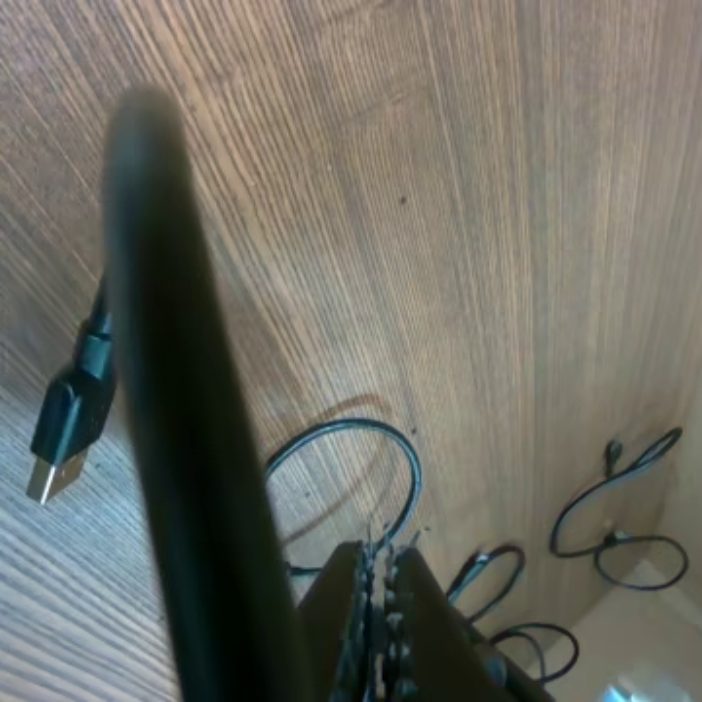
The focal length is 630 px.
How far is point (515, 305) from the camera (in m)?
0.38
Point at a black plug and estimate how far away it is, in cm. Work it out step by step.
Position in the image: (78, 390)
Opposite edges: (48, 384), (109, 404)
Apparent size = sqrt((109 - 48)^2 + (404 - 384)^2) = 64 px
Real size ≈ 2.2 cm
Depth = focal length * real size / apparent size = 630 * 2.2 / 64 = 21.7 cm
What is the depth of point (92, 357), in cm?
22.6
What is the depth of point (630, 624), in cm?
93.1
